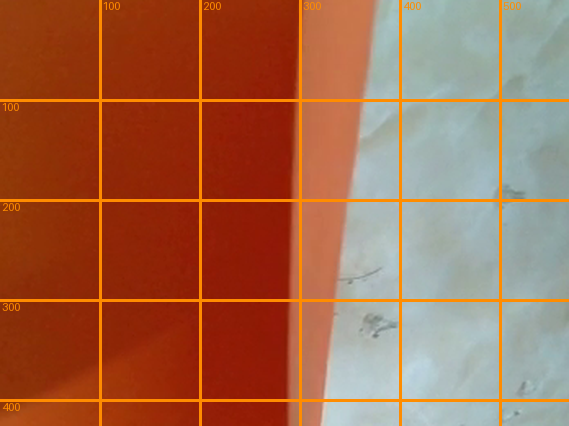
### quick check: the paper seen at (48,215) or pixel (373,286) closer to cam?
The paper seen at (48,215)

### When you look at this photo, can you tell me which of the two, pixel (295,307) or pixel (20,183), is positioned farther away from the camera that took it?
Pixel (295,307)

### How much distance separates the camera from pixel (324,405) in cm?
About 14.9 centimeters

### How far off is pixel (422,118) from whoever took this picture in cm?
About 14.8 centimeters

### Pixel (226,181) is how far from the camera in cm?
About 12.0 centimeters

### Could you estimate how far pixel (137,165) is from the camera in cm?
About 10.9 centimeters

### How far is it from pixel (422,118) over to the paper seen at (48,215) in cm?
About 8.5 centimeters

